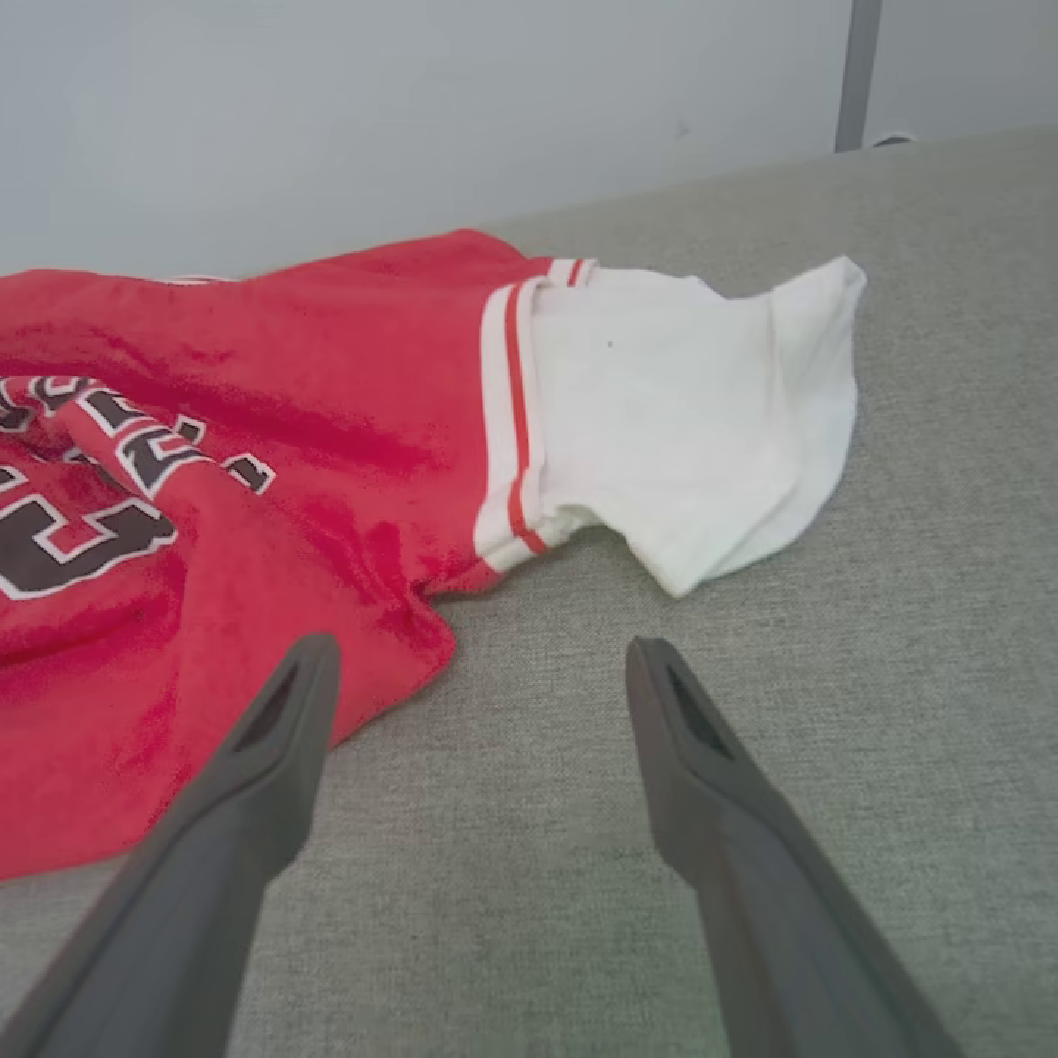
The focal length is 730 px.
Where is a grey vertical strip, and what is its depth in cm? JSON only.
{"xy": [861, 41], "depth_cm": 43.9}
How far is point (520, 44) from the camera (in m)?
0.432
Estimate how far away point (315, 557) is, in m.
0.192
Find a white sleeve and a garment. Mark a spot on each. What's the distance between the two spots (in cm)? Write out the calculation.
White sleeve: pixel (698, 391), depth ≈ 20.7 cm
Garment: pixel (162, 475), depth ≈ 19.8 cm
Difference across the image ≈ 15.1 cm
Depth difference = 20.7 - 19.8 = 0.9 cm
Total distance = √(difference across the image² + depth difference²) = √(15.1² + 0.9²) = 15.1 cm
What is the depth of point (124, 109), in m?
0.459
